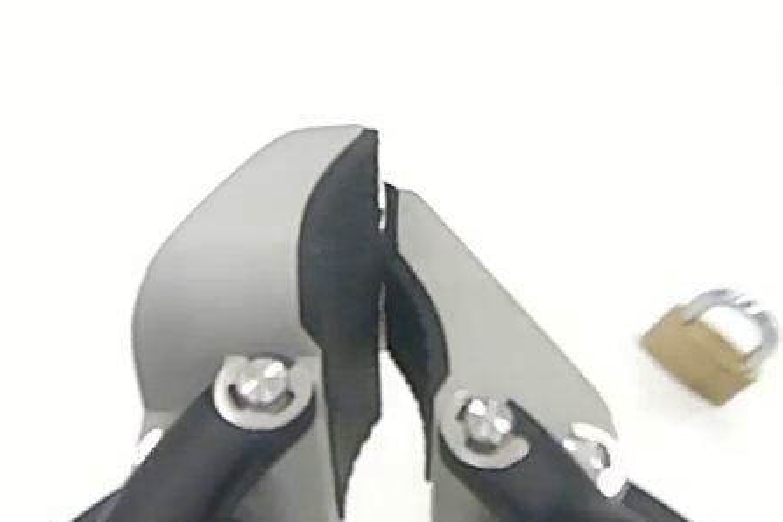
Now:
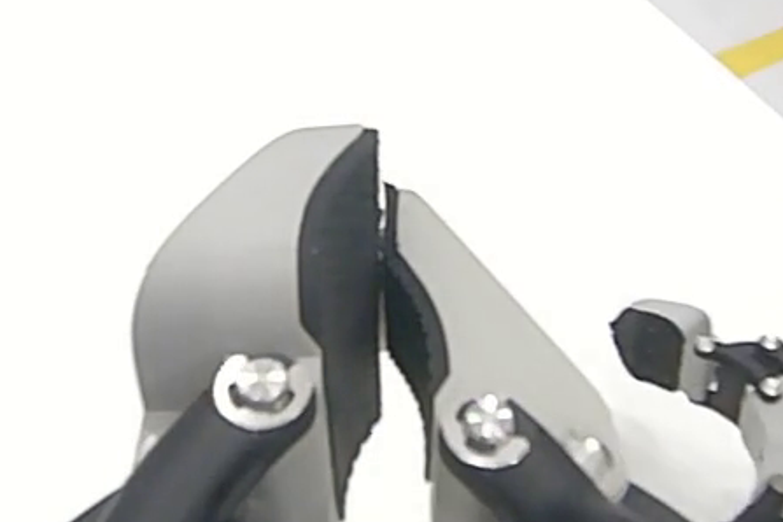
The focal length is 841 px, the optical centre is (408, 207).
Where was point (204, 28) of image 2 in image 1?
out of view
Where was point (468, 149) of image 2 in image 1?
[639, 24]
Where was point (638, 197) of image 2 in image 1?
out of view
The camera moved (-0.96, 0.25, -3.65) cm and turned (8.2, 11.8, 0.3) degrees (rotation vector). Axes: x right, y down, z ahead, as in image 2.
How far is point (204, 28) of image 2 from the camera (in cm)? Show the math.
Match in image 1: out of view, so can't triangulate
Depth by eye ≈ 55.7 cm
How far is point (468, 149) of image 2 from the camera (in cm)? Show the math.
Match in image 1: (639, 24)
Lens distortion: small
Without the rotation = (639, 24) rotated by (-8.2, -11.8, -0.3) degrees = (457, 151)
Shift in x = 457 - 468 = -11 px
Pixels from centre = 457 - 408 = 49 px
Depth = (focal length · move right - pixels from centre · move ahead) / shift = (841 · (-0.96) - 49 · (-3.65)) / (-11) = (-807.36 - (-178.85)) / (-11) = -628.51 / (-11) = 57.1 cm
